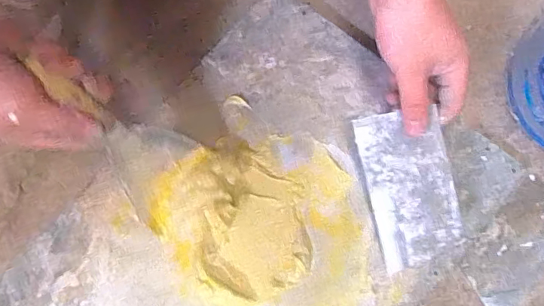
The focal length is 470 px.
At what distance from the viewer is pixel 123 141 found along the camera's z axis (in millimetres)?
436

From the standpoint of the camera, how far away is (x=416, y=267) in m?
0.422

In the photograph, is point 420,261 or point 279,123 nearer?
point 420,261

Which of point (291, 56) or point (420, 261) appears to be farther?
point (291, 56)

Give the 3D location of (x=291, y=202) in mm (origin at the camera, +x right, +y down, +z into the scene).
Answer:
(20, 47, 456)

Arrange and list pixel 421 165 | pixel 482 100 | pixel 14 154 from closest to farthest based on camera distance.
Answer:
1. pixel 421 165
2. pixel 482 100
3. pixel 14 154

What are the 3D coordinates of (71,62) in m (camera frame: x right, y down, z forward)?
(-0.164, -0.075, 0.408)

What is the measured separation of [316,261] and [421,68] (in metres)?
0.200

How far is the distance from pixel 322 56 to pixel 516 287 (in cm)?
29.2

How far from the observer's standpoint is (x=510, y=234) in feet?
1.400

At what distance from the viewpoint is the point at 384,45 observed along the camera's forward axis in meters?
0.374

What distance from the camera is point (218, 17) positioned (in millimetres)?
515

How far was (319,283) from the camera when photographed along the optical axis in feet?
1.432

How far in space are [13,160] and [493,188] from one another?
0.479 m

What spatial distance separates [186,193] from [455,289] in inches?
10.51

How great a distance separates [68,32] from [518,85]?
0.440m

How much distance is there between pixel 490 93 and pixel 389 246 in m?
0.187

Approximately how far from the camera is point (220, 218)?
45.4cm

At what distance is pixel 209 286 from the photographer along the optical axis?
0.445 meters

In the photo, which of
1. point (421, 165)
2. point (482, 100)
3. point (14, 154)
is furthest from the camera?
point (14, 154)

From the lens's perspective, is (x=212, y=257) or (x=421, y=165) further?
(x=212, y=257)

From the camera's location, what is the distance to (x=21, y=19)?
46.7cm

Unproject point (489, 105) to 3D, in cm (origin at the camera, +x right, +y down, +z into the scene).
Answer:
(22.1, -4.8, 45.2)
